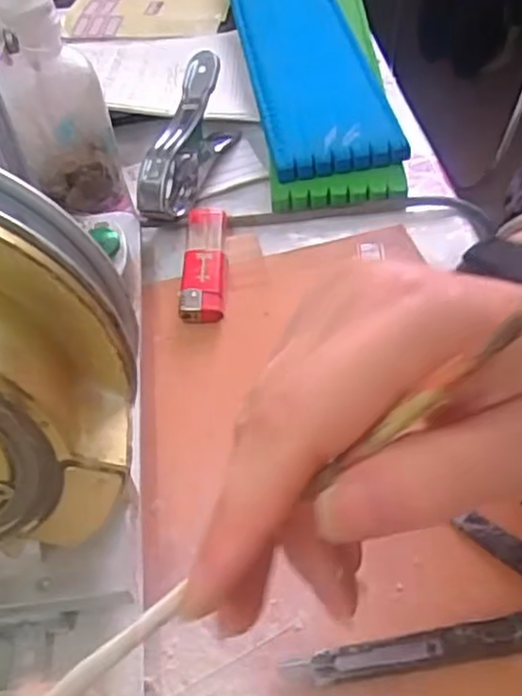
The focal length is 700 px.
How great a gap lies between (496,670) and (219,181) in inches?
12.24

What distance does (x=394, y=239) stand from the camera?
0.400 m

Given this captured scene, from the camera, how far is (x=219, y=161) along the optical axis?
45.8 centimetres

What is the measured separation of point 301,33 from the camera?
513 millimetres

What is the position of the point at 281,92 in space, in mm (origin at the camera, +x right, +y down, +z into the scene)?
(12, -173, 469)

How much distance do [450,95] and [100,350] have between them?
1614 millimetres

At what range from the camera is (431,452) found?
0.520 feet

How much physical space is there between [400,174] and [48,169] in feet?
0.689

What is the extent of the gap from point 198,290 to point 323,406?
8.72 inches

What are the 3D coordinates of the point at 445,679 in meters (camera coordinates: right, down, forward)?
(0.063, 0.113, 0.251)

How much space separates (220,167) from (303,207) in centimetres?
7.4

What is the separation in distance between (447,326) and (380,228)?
251 mm

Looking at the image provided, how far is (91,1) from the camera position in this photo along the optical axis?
0.625 metres

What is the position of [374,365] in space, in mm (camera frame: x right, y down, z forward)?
(25, 3, 160)

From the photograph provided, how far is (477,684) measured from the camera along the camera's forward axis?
9.82 inches

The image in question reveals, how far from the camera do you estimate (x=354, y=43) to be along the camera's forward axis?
508mm

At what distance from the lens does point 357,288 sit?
0.178 metres

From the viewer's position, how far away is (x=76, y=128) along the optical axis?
40.6cm
